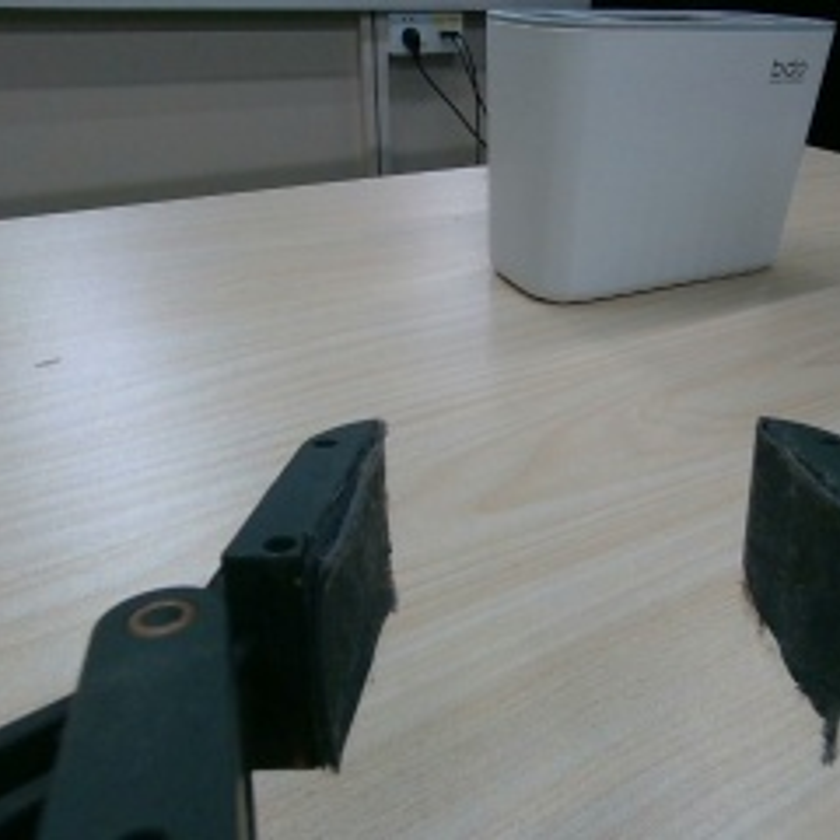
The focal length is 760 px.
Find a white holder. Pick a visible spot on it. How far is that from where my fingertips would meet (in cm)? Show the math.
Where the fingertips would meet: at (575, 470), depth ~ 11.4 cm
White holder: at (652, 148), depth ~ 31.0 cm
Ahead = object depth - fingertip depth = 31.0 - 11.4 = 19.6 cm
Right of the fingertips ~ 4.8 cm
Down from the fingertips ~ -11.8 cm
Straight-line distance = sqrt(ahead**2 + right**2 + down**2) = sqrt(19.6**2 + 4.8**2 + (-11.8)**2) = 23.4 cm
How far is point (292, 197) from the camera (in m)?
0.47
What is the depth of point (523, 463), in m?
0.23
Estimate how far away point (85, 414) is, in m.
0.24
